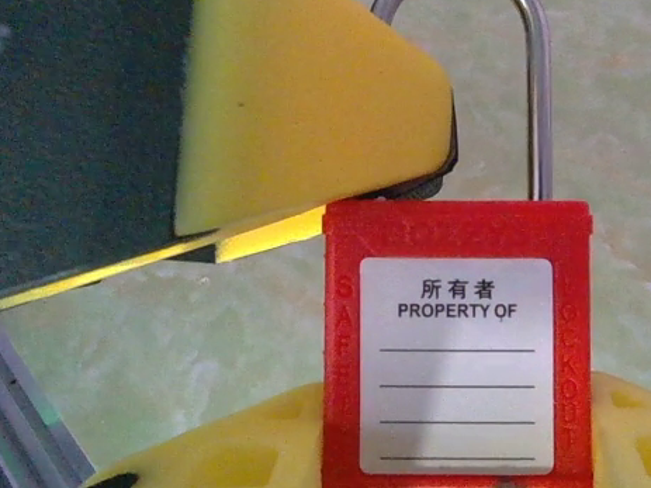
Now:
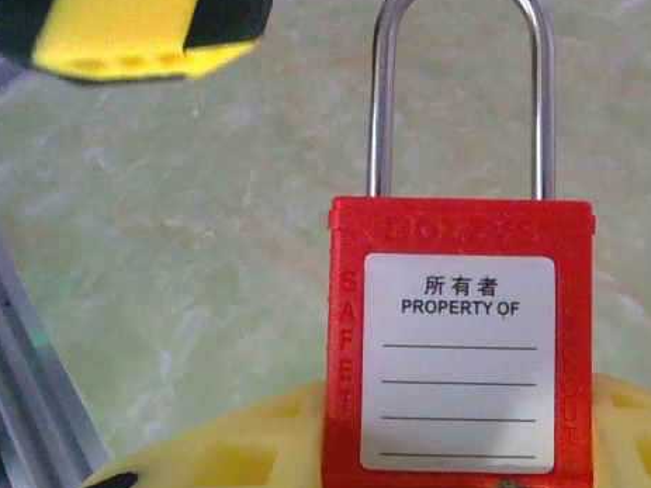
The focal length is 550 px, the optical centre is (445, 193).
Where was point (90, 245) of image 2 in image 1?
[86, 309]
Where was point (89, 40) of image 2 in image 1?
moved
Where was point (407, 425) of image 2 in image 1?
moved
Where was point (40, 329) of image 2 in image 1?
[47, 406]
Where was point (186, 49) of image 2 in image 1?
moved
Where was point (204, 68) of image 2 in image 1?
moved
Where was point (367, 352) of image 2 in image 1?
moved
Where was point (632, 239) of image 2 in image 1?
[649, 220]
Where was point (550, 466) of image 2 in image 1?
moved
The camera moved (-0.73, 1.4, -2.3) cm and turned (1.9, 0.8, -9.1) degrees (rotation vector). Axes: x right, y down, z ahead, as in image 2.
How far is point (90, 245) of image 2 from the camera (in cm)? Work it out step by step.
In image 1: (86, 309)
Lens distortion: small
Corrected for the turn = (86, 309) rotated by (-1.9, -0.8, 9.1) degrees = (57, 269)
Disparity in x = 57 - 90 = -33 px
Pixels from centre = 57 - 445 = -388 px
Depth = (focal length * move right - pixels from centre * move ahead) / disparity = (550 * (-0.73) - (-388) * (-2.3)) / (-33) = (-401.5 - 892.4) / (-33) = -1293.9 / (-33) = 39.2 cm
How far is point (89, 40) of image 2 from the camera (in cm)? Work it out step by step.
In image 1: it moved, so can't triangulate
Estimated depth ~ 14.5 cm
